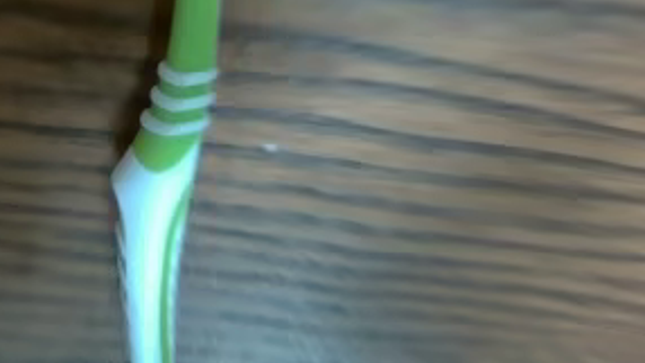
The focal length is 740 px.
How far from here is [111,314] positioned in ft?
0.401

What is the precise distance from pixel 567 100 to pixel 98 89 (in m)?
0.075

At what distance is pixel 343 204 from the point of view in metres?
0.123

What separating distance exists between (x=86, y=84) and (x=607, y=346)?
0.350ft

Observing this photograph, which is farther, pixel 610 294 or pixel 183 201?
pixel 610 294

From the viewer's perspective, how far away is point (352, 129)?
0.388ft

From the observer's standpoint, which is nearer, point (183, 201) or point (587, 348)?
point (183, 201)

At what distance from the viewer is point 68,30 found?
10.6cm

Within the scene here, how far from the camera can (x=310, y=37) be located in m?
0.112

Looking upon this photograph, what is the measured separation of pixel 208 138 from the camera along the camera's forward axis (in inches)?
4.53

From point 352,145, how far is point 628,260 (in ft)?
0.188

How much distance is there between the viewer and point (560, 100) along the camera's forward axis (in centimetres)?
12.3

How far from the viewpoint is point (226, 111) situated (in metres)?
0.114

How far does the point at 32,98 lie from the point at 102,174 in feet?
0.051

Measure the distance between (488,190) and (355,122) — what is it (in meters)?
0.027

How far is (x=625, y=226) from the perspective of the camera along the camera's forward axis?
0.133m

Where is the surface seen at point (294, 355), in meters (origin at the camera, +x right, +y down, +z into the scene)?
(-0.005, 0.032, 0.131)

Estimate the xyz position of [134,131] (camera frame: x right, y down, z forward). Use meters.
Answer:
(-0.029, -0.008, 0.113)

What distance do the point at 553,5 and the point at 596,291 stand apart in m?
0.054

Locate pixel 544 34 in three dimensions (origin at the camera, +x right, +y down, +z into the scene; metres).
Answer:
(0.035, -0.023, 0.118)
